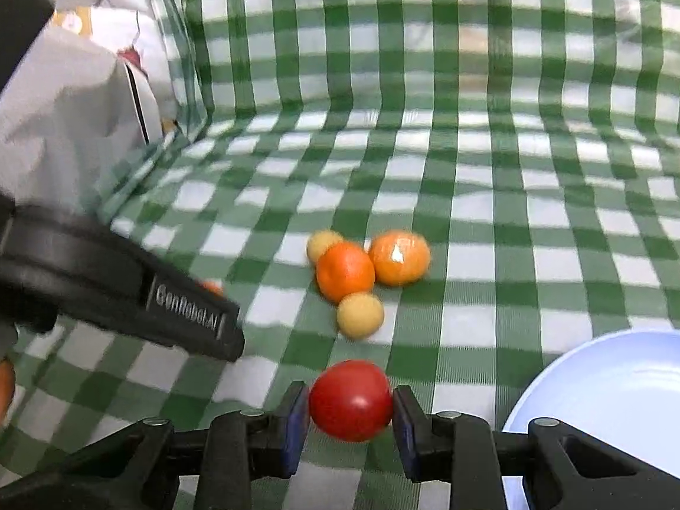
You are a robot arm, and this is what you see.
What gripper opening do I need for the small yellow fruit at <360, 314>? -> 2.7 cm
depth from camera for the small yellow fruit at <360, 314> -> 25.4 cm
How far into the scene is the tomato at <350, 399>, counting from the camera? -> 13.5 cm
